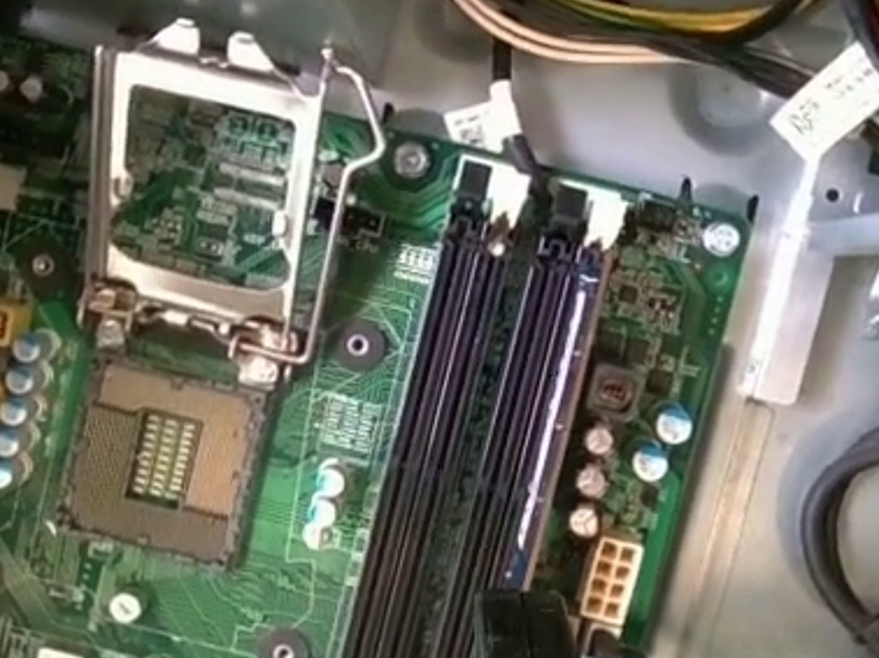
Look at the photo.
- How wide should I open the fingers to get around the square processor socket at x=168, y=447?
A: 2.8 inches B: 1.6 inches
- B
